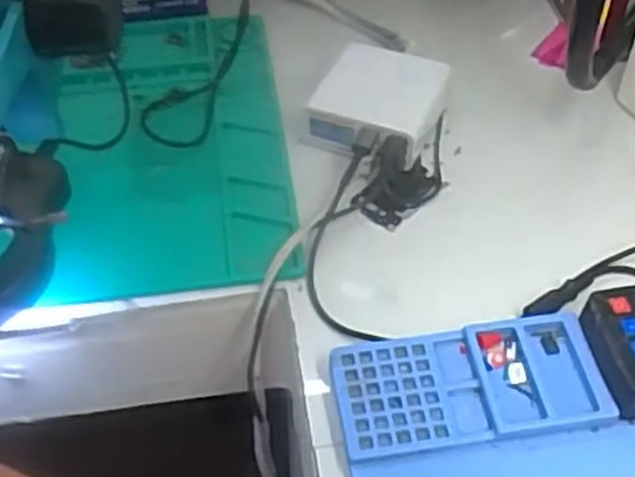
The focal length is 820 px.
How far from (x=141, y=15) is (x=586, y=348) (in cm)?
46.5

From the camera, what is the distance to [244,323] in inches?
21.24

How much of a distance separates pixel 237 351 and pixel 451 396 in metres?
0.17

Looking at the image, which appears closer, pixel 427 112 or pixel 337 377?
pixel 337 377

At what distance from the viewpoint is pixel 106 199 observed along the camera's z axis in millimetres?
591

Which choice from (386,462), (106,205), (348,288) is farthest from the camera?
(106,205)

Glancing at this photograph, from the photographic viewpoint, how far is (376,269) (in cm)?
53.0

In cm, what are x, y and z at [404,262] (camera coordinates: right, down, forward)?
(5.7, 1.6, 53.7)

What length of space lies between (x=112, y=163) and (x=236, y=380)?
0.605ft

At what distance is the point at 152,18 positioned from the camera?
71.0 centimetres

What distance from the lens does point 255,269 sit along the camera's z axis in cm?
52.8

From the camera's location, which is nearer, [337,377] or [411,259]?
[337,377]

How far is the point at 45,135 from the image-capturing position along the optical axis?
48.0cm

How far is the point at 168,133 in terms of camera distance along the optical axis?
2.037 ft

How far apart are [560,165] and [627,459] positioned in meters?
0.24

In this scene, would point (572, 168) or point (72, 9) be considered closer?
point (72, 9)

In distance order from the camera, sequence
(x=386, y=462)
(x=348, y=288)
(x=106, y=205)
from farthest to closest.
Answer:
1. (x=106, y=205)
2. (x=348, y=288)
3. (x=386, y=462)

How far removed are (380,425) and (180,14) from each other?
16.67 inches

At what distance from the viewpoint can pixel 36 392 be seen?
56.5 centimetres

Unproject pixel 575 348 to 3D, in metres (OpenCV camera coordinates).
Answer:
(0.150, 0.064, 0.476)

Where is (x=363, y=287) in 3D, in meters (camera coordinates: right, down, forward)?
(0.029, 0.031, 0.517)

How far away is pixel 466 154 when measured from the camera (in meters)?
0.61

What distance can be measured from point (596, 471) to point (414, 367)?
111 mm
